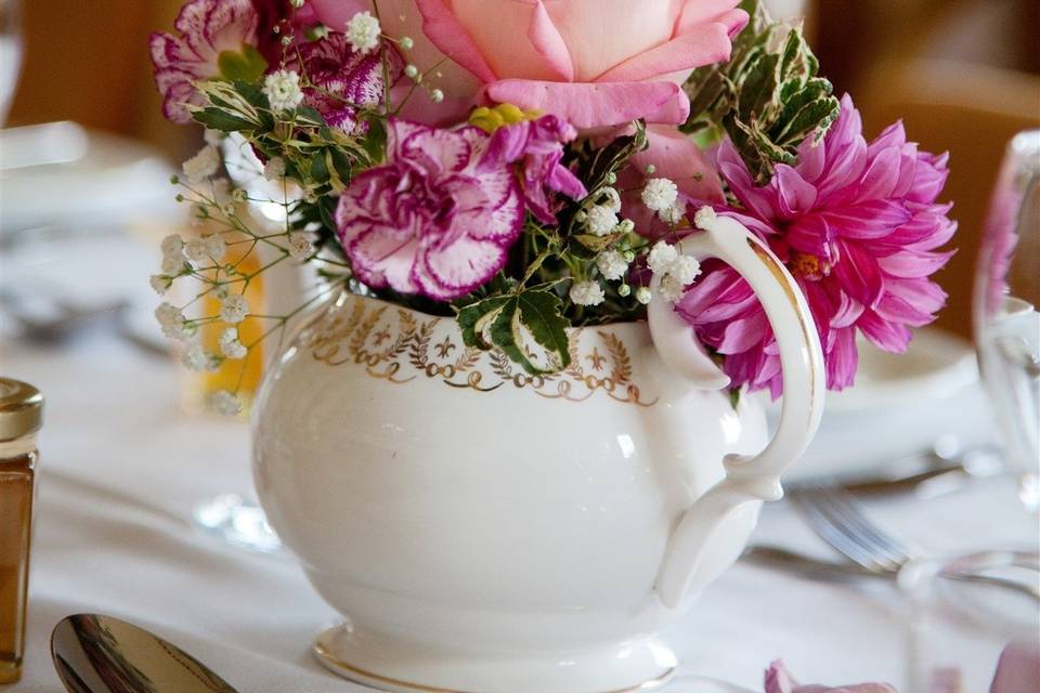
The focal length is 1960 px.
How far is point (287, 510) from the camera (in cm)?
55.5
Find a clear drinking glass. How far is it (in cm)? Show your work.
Pixel: (277, 301)
Opposite edges: (242, 548), (248, 145)
Size in pixels = √((248 − 242)² + (548 − 145)²) = 403 px
True size ≈ 14.1 cm
Distance = focal length × true size / size in pixels = 1960 × 14.1 / 403 = 68.6 cm
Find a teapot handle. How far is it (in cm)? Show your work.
Pixel: (710, 377)
Opposite edges: (674, 607), (755, 237)
Size in pixels = √((755 − 674)² + (607 − 237)²) = 379 px
True size ≈ 10.1 cm
Distance = focal length × true size / size in pixels = 1960 × 10.1 / 379 = 52.2 cm
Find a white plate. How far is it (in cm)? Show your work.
Pixel: (899, 406)
Opposite edges: (789, 473), (977, 369)
Size in pixels = √((977 − 789)² + (473 − 369)²) = 215 px
True size ≈ 9.1 cm
Distance = focal length × true size / size in pixels = 1960 × 9.1 / 215 = 83.0 cm
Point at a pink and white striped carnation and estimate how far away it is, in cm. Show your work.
Pixel: (431, 212)
Opposite edges: (351, 260), (511, 169)
Size in pixels = √((511 − 351)² + (260 − 169)²) = 184 px
True size ≈ 4.5 cm
Distance = focal length × true size / size in pixels = 1960 × 4.5 / 184 = 47.9 cm
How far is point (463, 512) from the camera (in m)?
0.527
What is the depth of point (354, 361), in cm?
54.5
